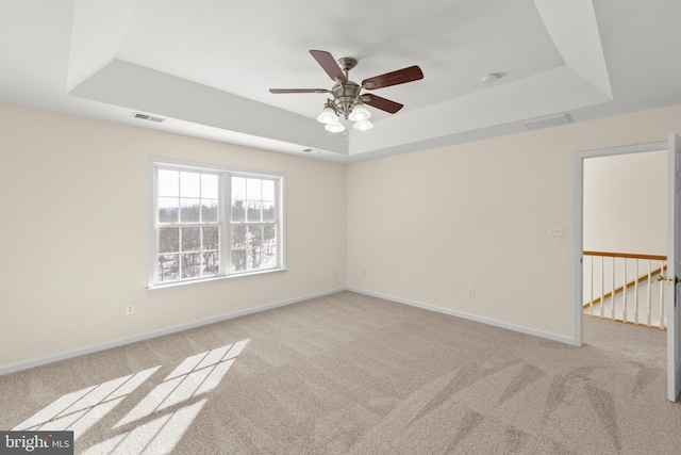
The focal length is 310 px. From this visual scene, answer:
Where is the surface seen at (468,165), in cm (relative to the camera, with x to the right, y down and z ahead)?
(179, -86, 429)

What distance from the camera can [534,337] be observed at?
144 inches

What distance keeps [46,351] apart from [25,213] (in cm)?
134

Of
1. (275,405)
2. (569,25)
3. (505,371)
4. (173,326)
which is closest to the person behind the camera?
(569,25)

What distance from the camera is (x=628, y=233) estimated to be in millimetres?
4867

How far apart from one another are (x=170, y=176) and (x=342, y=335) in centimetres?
292

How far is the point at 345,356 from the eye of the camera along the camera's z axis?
3.14 m

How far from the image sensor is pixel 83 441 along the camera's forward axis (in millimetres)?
1917

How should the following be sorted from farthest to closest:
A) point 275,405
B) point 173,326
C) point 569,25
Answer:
1. point 173,326
2. point 275,405
3. point 569,25

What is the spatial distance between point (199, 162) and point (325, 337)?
108 inches

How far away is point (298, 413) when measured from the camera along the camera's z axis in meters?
2.20

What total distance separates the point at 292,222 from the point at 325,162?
1292 millimetres

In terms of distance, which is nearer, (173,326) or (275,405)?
(275,405)

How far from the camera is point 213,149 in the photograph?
163 inches

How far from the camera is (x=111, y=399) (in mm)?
2375

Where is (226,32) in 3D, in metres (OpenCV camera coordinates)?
(-0.89, -1.52, 2.39)

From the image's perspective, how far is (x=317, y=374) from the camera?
2779 mm

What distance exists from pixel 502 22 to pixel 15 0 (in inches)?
120

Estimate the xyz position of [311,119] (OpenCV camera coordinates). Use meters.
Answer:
(-0.43, -1.57, 4.46)

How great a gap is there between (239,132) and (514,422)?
12.6 ft

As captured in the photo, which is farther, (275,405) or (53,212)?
(53,212)

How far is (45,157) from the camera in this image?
116 inches
